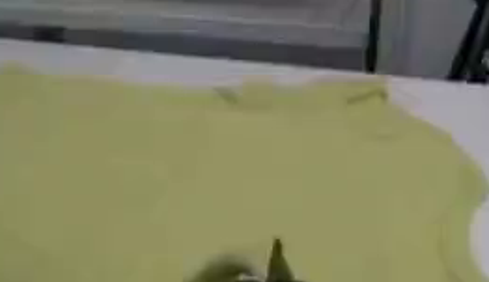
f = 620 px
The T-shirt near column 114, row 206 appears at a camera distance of 0.43 m.
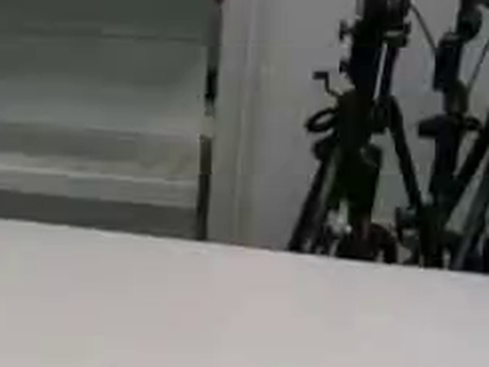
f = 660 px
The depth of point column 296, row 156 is 1.59 m.
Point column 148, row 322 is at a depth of 0.45 m.
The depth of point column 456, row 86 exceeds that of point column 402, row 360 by 0.72 m.
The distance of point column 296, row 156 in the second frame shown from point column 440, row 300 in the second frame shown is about 1.06 m.
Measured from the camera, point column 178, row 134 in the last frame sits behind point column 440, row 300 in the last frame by 0.90 m.
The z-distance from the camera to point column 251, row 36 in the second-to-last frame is 1.20 m.
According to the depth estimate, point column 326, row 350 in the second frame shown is 0.43 m from the camera.
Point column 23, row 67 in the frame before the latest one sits 0.72 m from the camera.
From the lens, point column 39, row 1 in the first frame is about 1.41 m away.
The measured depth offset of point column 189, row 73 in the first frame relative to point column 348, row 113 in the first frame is 0.12 m.
